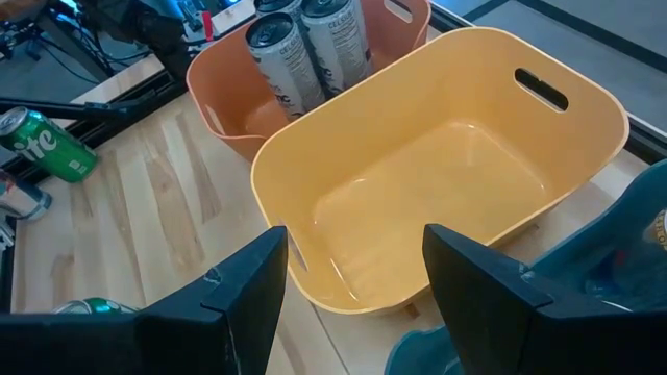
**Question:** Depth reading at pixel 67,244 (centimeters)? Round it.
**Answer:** It's 49 cm away.

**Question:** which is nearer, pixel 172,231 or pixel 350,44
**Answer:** It's pixel 350,44.

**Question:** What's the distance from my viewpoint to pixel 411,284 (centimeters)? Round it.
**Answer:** Its depth is about 33 cm.

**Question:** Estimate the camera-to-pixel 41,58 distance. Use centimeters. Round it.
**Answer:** I'd estimate 255 cm.

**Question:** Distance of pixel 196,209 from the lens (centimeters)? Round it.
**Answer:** It's about 46 cm away.

